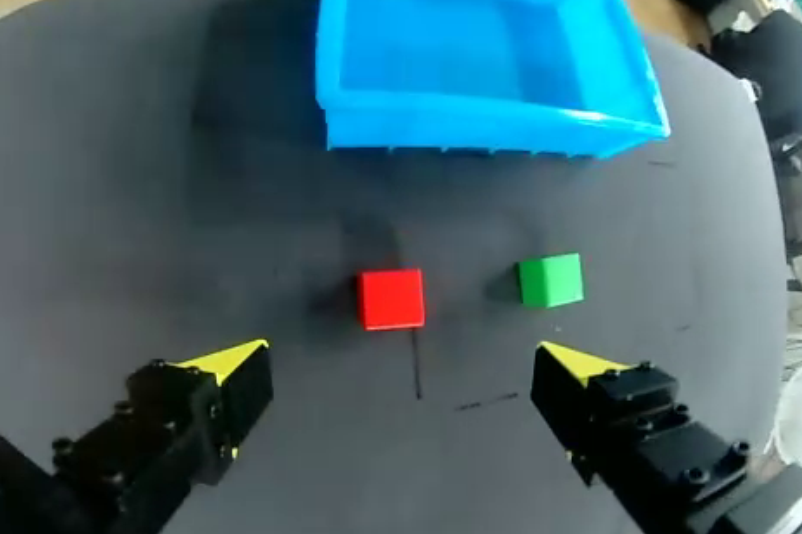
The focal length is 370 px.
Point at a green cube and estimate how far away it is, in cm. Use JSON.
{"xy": [551, 280], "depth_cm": 19.9}
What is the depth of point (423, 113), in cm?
16.7
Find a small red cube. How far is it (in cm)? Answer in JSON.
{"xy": [390, 293], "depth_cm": 18.1}
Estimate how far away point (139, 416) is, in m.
0.053
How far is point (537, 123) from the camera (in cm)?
18.6
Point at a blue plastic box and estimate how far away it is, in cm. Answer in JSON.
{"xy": [475, 33], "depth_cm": 25.3}
